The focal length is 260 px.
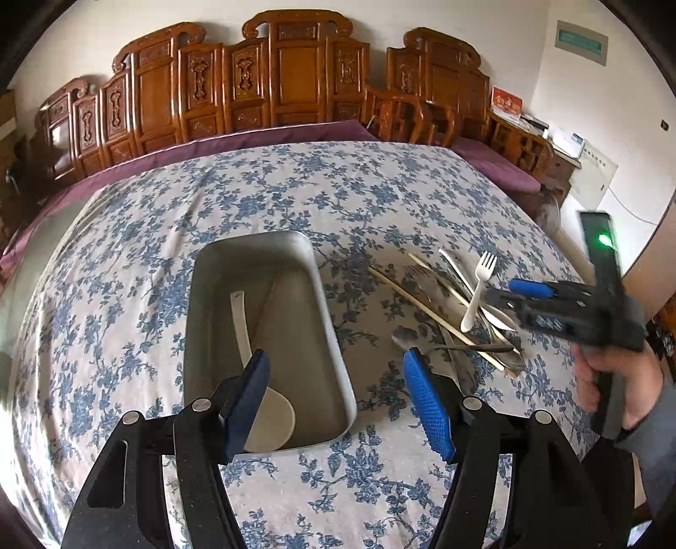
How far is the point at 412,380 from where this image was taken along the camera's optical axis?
107 millimetres

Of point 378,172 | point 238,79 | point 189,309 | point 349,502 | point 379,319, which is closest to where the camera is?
point 349,502

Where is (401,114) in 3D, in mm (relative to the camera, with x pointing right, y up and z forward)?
(235, 641, 787)

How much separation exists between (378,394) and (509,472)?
0.166 m

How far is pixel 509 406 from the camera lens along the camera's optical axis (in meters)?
0.209

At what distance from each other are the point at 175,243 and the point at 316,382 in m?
0.285

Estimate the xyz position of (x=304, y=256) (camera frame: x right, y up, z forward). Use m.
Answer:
(-0.037, 0.035, 0.286)

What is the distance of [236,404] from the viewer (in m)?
0.078

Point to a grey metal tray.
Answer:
[331, 340]

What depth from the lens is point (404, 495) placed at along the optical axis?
0.522 ft

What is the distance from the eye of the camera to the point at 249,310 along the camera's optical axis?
0.266 metres

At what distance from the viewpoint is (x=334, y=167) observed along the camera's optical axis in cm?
49.9

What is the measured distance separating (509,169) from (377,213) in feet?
3.314

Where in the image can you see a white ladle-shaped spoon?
[271, 416]

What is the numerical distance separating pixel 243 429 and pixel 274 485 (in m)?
0.136

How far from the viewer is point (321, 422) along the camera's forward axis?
0.200 m

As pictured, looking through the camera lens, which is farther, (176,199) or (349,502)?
(176,199)

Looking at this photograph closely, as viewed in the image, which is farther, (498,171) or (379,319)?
(498,171)

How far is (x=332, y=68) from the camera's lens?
912 millimetres
